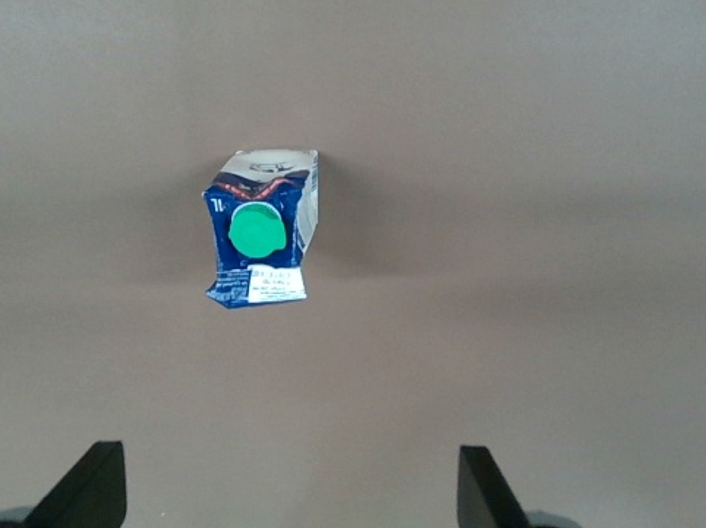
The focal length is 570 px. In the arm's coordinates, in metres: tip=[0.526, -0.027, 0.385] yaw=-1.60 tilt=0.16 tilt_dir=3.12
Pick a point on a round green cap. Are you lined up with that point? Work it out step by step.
Round green cap: at (258, 230)
Where the gripper would land: (316, 214)
Error right in the image ≈ -0.032 m
Error up in the image ≈ 0.024 m (as if seen from straight overhead; perspective puts the point's pixel below the landing spot)
Image right, in the arm's axes = (cos(yaw), sin(yaw)) = (cos(-1.60), sin(-1.60)) = (-0.029, -1.000)
Image up, in the arm's axes = (-sin(yaw), cos(yaw)) = (1.000, -0.029)
Move = error right × image right + error up × image up = -0.032 × (-0.029, -1.000) + 0.024 × (1.000, -0.029) = (0.025, 0.031) m
Goal = tip + move = (0.526, -0.027) + (0.025, 0.031) = (0.551, 0.004) m
Distance to move = √(0.025² + 0.031²) = 0.040 m
Lined up (within 0.02 m)? 0.040 ≥ 0.02, so no
